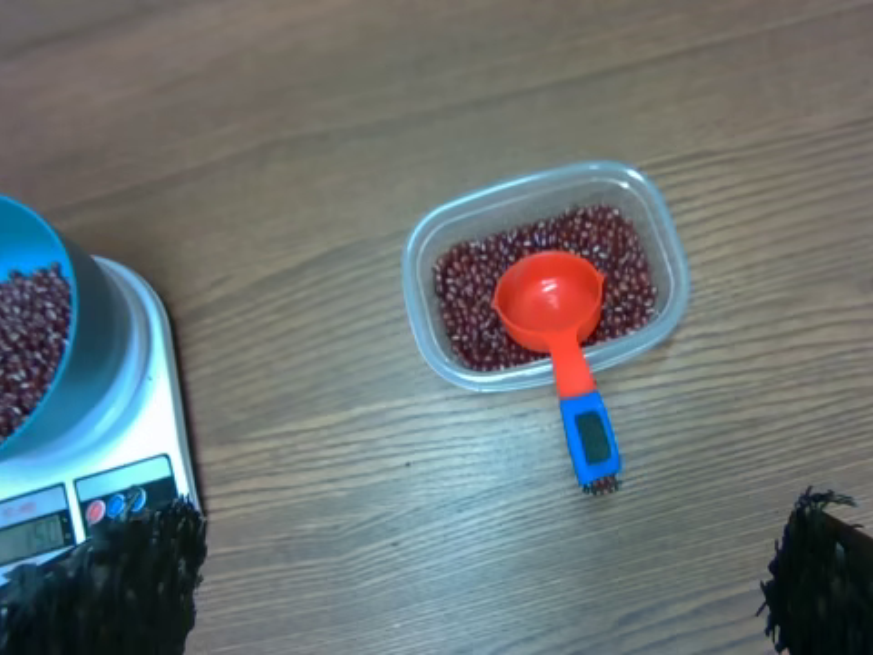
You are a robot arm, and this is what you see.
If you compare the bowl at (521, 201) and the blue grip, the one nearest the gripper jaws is the blue grip.
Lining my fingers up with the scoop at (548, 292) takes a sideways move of 0.030 m to the right.
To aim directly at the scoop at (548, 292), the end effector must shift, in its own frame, down.
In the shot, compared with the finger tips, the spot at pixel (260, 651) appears lower.
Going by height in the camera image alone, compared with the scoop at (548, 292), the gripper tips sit lower.
